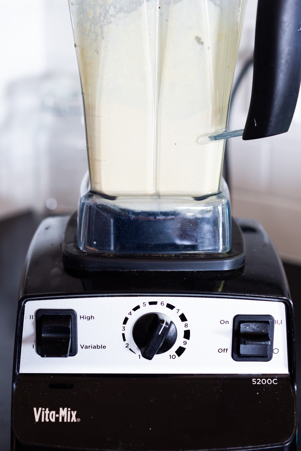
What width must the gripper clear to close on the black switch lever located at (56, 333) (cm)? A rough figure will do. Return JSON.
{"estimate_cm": 3}
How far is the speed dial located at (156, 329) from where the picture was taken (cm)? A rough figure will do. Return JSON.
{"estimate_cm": 50}
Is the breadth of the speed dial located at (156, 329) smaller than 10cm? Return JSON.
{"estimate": true}
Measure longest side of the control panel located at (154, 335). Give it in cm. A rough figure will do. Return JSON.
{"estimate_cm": 19}
